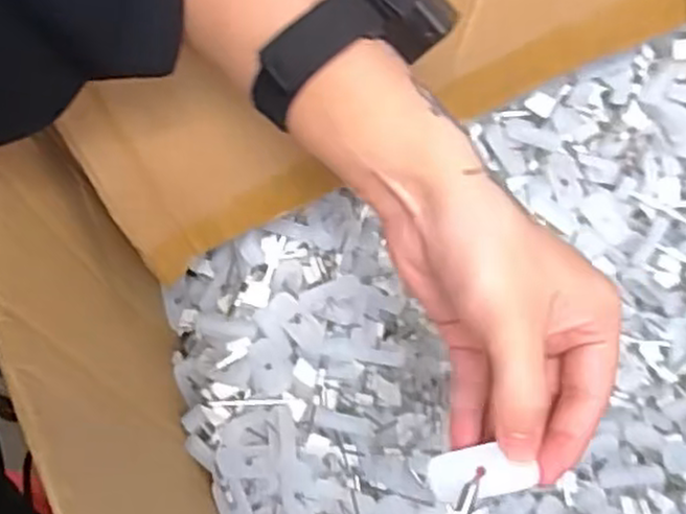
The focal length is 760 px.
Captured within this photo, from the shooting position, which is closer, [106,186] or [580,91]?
[106,186]

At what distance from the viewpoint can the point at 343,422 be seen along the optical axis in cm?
50.9

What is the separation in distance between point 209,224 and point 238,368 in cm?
9.8

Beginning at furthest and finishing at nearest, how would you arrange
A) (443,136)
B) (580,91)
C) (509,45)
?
(580,91) > (509,45) > (443,136)

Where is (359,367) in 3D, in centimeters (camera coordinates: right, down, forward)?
(0.9, 7.5, 53.5)

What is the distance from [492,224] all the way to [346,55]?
0.09m

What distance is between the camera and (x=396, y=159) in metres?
0.32

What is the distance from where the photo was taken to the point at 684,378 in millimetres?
592

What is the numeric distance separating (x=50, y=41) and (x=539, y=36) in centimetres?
31.8

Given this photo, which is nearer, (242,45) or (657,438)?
(242,45)

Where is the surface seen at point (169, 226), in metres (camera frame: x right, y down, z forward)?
(-0.109, -0.020, 0.462)

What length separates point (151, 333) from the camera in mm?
501

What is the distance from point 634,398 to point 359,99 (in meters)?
0.39

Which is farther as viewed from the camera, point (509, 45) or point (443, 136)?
point (509, 45)

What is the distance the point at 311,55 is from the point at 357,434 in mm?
280

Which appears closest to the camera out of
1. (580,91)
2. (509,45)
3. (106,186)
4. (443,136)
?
(443,136)

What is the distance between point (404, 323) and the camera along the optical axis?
1.848 ft

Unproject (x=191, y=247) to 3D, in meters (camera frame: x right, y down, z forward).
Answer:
(-0.097, -0.007, 0.475)

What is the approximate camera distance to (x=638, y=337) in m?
0.60

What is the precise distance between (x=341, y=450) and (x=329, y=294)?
0.10 meters

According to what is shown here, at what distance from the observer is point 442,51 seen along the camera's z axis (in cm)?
47.4

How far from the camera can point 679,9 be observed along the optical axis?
499 mm

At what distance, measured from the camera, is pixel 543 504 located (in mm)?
555
